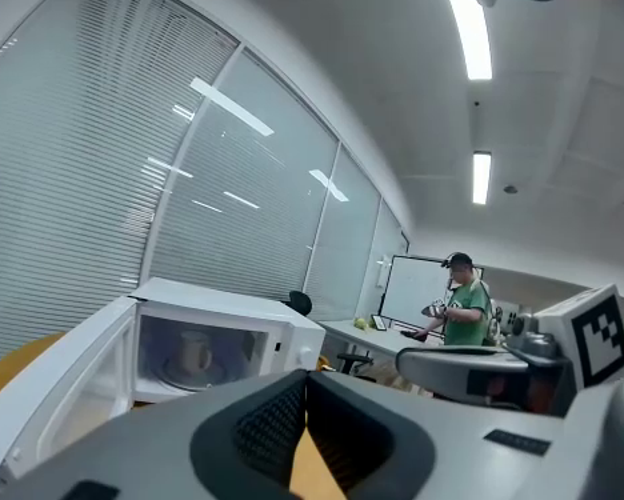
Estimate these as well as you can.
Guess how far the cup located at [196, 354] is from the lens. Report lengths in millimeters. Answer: 434 millimeters
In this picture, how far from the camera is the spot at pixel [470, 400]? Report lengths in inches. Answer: 3.9 inches
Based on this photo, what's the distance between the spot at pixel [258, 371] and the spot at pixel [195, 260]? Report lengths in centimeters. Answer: 68.1 centimeters
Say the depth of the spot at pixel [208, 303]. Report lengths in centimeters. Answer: 41.8 centimeters
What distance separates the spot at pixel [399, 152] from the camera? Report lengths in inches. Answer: 111.8 inches
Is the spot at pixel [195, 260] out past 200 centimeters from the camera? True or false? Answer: false
